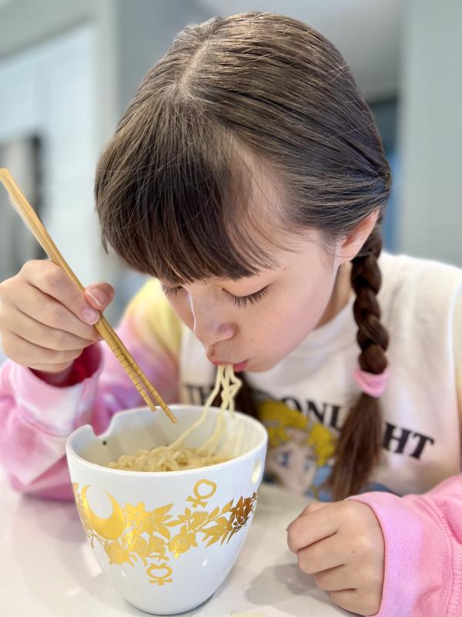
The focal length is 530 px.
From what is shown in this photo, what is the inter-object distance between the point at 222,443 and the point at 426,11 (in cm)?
208

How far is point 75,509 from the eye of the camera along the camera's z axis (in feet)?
2.01

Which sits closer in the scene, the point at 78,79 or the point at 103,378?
the point at 103,378

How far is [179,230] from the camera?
0.43 m

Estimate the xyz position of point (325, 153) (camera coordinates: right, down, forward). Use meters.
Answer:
(0.08, -0.14, 0.46)

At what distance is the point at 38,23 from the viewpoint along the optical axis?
2.54 metres

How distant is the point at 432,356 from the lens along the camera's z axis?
2.05 ft

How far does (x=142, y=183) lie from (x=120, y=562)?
0.30m

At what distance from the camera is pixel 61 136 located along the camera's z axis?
9.04 ft

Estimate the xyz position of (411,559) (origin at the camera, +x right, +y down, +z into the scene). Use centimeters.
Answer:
(15, 21, 44)

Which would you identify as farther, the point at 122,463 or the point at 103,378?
the point at 103,378

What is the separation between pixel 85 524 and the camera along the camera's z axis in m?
0.44

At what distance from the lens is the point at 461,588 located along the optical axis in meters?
0.43

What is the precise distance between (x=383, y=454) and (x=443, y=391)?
11 cm

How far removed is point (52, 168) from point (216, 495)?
2711 mm

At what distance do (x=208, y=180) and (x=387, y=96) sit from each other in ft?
12.7

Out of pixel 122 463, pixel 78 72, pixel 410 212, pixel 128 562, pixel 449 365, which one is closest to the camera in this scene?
pixel 128 562

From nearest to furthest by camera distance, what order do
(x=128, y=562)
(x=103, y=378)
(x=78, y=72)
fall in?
(x=128, y=562) < (x=103, y=378) < (x=78, y=72)

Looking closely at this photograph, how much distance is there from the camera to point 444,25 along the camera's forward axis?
1971mm

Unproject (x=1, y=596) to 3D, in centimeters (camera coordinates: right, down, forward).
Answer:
(-19, 24, 45)

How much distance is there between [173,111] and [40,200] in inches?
102

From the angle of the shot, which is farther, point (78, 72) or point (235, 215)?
point (78, 72)

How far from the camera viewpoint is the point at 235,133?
424mm
